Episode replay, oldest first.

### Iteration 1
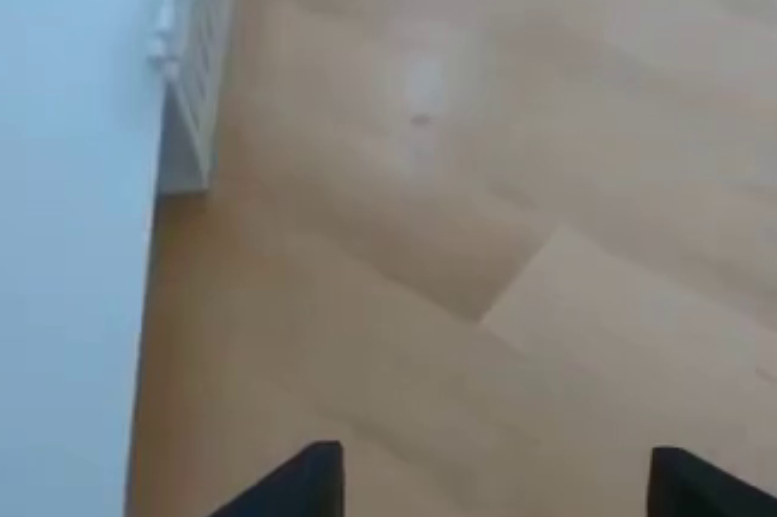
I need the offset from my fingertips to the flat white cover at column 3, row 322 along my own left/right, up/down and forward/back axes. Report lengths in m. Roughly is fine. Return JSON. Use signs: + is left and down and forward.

{"left_m": 0.09, "down_m": 0.00, "forward_m": 0.06}


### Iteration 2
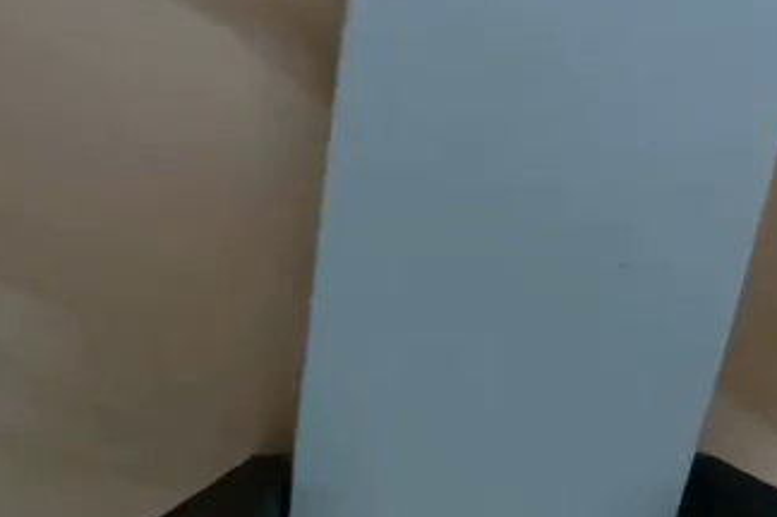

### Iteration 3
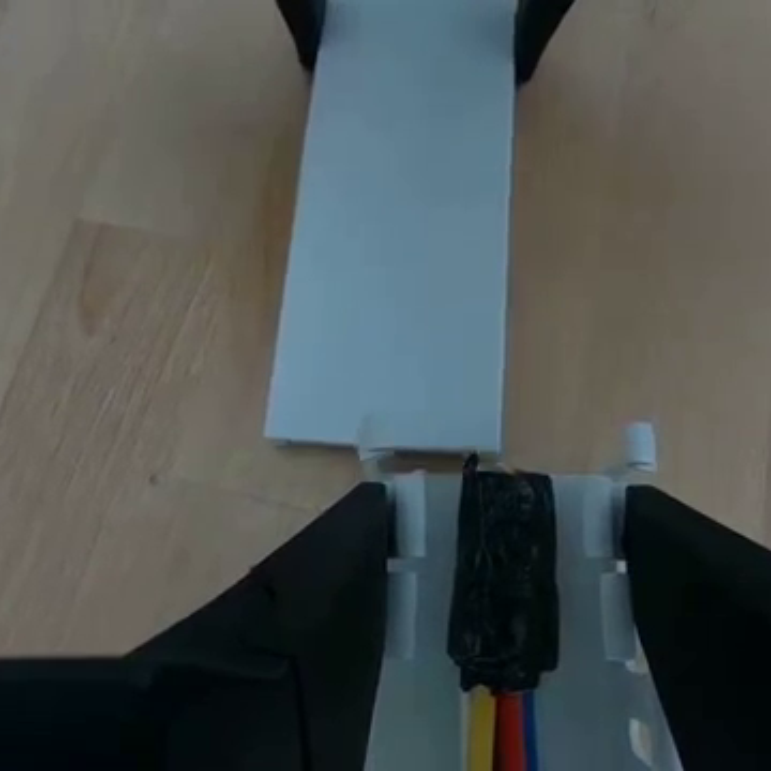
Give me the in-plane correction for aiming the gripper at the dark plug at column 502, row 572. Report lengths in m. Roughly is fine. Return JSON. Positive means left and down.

{"left_m": 0.00, "down_m": 0.01}

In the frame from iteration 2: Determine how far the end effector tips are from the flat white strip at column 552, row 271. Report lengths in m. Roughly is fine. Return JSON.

{"estimate_m": 0.03}


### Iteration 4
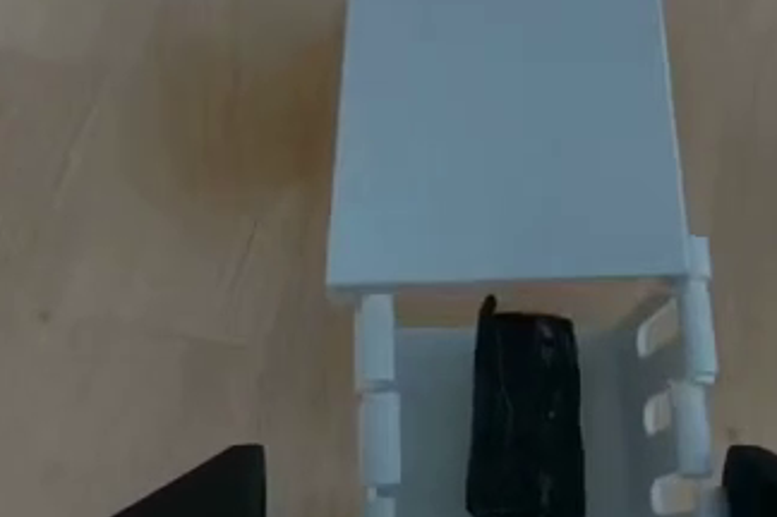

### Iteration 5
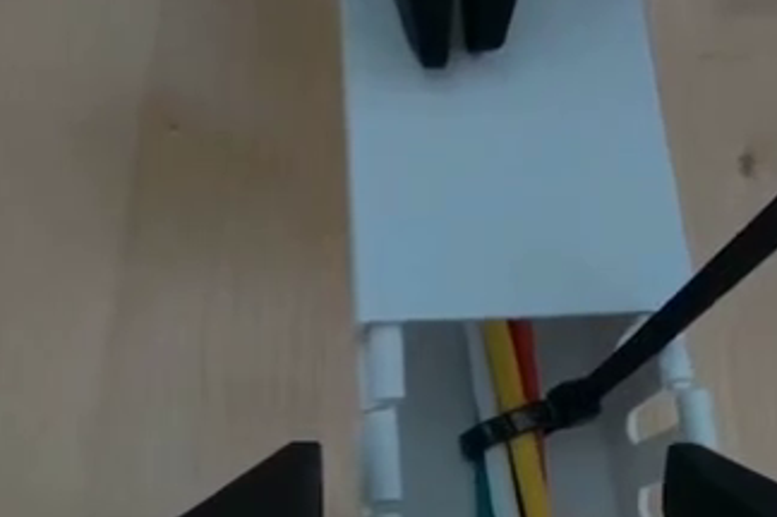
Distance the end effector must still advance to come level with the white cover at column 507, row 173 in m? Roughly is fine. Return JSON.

{"estimate_m": 0.02}

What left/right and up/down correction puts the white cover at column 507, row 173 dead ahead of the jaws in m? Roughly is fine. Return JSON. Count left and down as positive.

{"left_m": 0.00, "down_m": -0.04}

